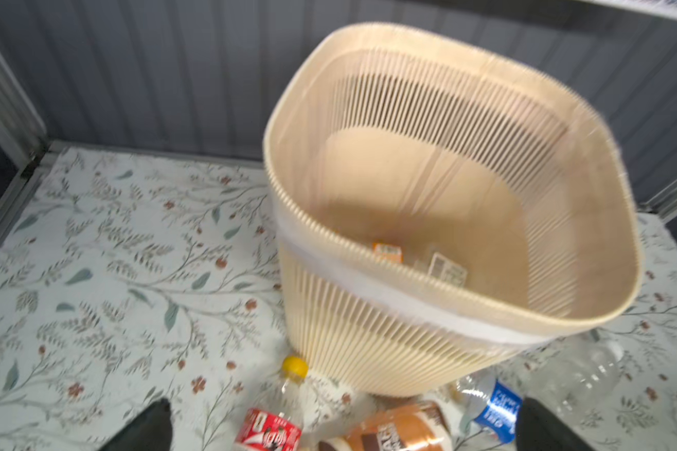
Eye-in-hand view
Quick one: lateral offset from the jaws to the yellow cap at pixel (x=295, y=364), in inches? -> Left by 1.9 in
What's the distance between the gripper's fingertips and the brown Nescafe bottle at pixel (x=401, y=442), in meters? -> 0.308 m
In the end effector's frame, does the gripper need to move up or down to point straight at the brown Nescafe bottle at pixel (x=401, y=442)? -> Down
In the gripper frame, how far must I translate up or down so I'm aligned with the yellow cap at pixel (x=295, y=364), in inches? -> Down by 8.6 in
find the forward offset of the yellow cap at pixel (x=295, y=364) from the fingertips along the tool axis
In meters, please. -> 0.219 m
